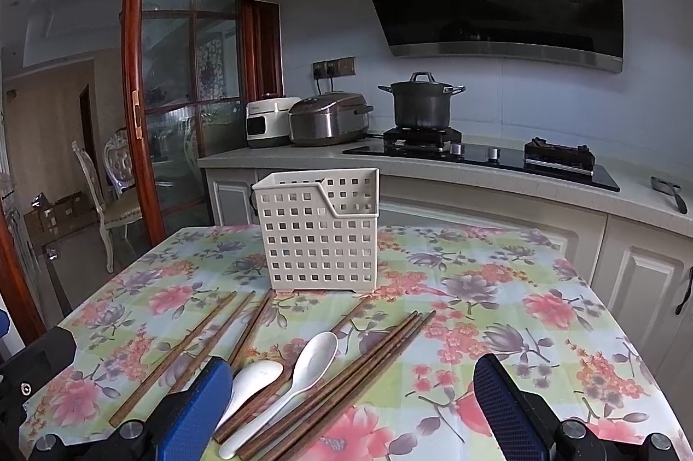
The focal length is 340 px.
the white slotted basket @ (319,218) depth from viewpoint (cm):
40
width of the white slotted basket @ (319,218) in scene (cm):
14
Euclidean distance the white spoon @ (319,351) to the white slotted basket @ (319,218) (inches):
6
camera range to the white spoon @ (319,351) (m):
0.32
